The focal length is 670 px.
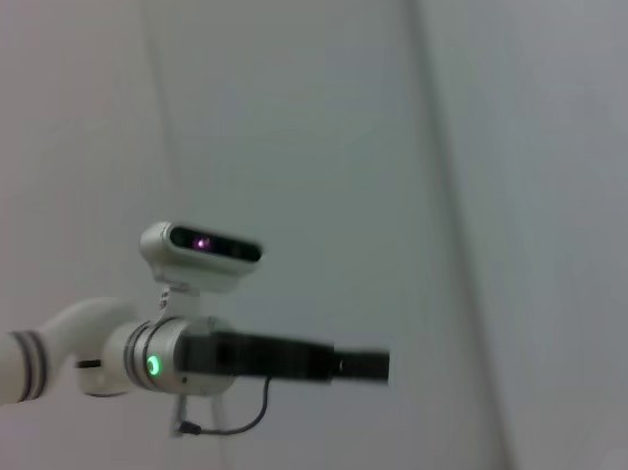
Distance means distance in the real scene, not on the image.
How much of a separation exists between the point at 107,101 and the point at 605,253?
0.588 meters

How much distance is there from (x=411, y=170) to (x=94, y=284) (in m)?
0.427

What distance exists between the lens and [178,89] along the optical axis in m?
0.852

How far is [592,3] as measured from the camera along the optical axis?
1.967 feet

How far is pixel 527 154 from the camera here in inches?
28.54

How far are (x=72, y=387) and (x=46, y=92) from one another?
0.349m

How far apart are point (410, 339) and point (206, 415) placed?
27.6cm

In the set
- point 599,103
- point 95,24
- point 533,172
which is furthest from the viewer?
point 95,24

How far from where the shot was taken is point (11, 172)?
2.639 feet

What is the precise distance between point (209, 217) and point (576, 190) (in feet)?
1.405

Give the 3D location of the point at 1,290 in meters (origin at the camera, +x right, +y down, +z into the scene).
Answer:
(-0.356, 0.064, 0.789)

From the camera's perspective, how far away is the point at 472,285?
0.881 meters

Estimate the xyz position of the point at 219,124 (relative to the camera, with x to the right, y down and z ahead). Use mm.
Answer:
(-119, -139, 858)

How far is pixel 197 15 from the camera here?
34.10 inches

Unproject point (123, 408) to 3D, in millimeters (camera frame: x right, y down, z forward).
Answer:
(-223, 203, 801)

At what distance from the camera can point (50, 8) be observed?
0.831 meters

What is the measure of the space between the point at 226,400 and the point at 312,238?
22.7cm

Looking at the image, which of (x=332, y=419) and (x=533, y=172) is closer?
(x=533, y=172)

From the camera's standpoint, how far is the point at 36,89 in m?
0.819

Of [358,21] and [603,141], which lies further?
[358,21]

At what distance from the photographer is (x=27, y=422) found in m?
0.779

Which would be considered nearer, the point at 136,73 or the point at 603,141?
the point at 603,141

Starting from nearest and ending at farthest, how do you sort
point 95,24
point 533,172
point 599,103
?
point 599,103
point 533,172
point 95,24
